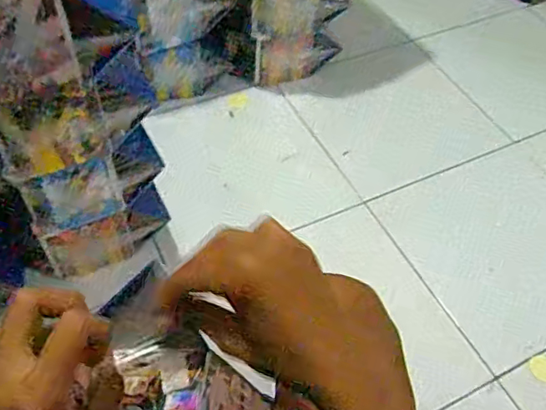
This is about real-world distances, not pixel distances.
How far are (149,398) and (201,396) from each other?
37mm

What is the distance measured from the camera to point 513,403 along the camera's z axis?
80.5cm

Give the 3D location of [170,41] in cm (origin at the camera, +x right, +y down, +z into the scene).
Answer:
(-19.5, -31.1, 105.6)

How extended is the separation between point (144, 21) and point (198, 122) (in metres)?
0.21

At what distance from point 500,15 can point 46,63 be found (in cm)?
121.7

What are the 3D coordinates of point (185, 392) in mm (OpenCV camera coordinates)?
(-59, 127, 355)

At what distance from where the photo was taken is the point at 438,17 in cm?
140.2

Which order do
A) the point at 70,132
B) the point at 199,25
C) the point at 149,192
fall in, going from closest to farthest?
the point at 70,132, the point at 149,192, the point at 199,25

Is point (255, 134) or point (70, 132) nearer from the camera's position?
point (70, 132)

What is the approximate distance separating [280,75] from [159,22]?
0.945 feet

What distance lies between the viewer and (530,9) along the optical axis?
140.9 cm

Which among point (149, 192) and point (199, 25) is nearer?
point (149, 192)

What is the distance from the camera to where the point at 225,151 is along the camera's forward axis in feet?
3.57

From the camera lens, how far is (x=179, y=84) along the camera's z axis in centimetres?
112.7

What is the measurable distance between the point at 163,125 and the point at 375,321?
2.245 feet

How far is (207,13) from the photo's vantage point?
1.05m

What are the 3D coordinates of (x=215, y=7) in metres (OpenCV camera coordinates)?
(-0.108, -0.373, 1.053)

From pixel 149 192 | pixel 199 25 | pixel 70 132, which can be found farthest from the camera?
pixel 199 25

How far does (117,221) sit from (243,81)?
477 millimetres

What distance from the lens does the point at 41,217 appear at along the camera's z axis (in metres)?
0.77

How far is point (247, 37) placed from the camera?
3.668 ft

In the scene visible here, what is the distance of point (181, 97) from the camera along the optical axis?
1.15m
